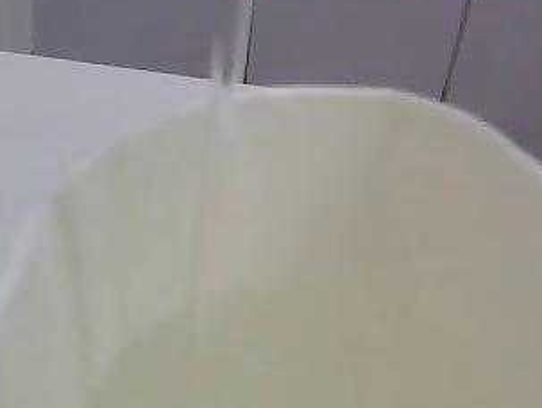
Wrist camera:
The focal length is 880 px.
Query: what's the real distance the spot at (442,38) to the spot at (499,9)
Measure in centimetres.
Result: 10.2 centimetres
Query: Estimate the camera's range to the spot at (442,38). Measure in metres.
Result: 1.445 metres
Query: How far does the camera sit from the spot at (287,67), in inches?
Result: 56.0 inches
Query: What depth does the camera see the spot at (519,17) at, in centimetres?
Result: 145.8 centimetres
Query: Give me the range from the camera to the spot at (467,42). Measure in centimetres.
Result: 146.7 centimetres
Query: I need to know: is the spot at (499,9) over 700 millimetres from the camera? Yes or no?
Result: yes
